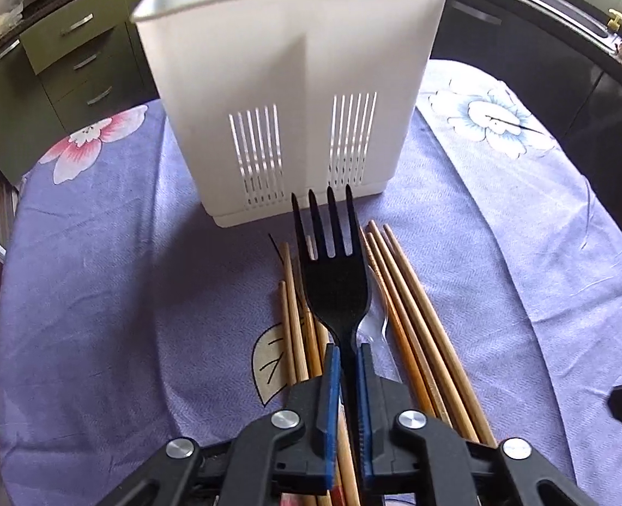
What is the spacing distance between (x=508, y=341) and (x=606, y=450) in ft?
0.414

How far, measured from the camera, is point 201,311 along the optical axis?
20.2cm

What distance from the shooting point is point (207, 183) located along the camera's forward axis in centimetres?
19.0

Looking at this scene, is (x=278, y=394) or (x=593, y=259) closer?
(x=278, y=394)

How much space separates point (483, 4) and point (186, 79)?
721 mm

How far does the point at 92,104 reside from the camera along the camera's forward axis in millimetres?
1292

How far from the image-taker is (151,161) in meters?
0.272

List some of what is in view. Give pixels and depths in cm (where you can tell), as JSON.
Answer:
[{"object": "white utensil holder", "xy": [289, 95], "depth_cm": 15.0}, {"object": "black plastic fork", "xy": [332, 270], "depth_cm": 14.0}, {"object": "lilac floral tablecloth", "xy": [103, 265], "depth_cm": 22.1}, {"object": "clear plastic utensil", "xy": [373, 327]}]

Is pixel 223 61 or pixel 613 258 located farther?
pixel 613 258

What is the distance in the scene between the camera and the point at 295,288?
0.207m

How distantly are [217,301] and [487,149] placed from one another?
0.271 m

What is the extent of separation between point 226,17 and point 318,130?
84mm

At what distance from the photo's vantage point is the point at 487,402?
0.168 m

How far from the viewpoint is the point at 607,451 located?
0.446ft

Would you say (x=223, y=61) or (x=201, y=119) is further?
(x=201, y=119)

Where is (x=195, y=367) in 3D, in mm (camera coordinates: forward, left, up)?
(183, 70, -66)

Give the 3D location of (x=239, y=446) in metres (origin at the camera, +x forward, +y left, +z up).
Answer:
(0.066, 0.017, -0.043)

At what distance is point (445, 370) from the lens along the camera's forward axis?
175 mm
